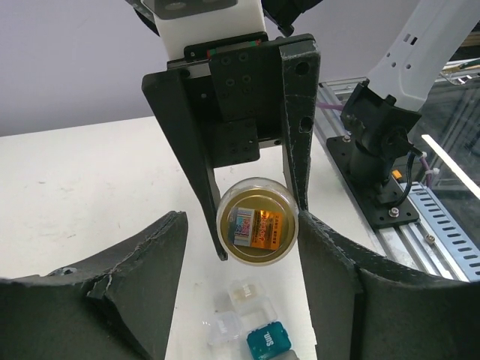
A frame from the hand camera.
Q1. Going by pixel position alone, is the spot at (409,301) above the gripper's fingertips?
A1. No.

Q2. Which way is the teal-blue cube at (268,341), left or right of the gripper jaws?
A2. Right.

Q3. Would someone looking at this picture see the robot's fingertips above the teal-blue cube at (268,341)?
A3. Yes.

